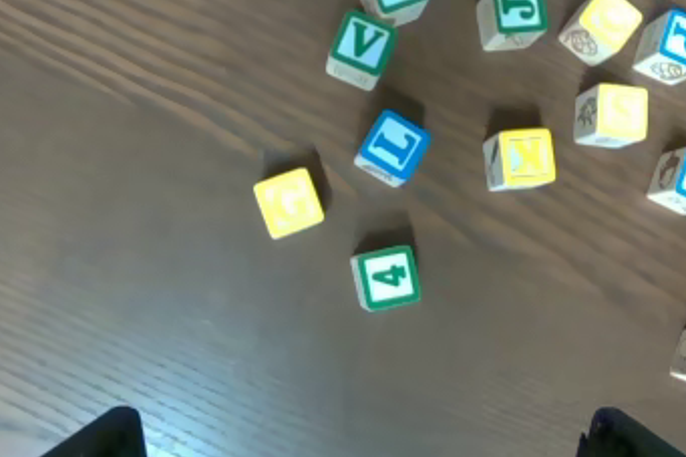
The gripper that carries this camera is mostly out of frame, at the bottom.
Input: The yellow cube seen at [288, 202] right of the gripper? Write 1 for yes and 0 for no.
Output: 0
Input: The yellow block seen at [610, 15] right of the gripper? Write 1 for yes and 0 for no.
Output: 1
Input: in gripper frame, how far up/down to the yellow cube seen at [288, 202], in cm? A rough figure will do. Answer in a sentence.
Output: The gripper's vertical error to the yellow cube seen at [288, 202], expressed in its own frame, is 7 cm down.
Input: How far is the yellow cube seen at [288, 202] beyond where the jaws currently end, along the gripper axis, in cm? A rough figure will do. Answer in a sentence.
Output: The fingertips would draw level with the yellow cube seen at [288, 202] after a forward move of 24 cm.
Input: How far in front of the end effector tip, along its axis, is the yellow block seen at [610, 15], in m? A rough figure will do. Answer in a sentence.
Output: Moving straight along its axis, the tool tip reaches the level of the yellow block seen at [610, 15] after 0.32 m.
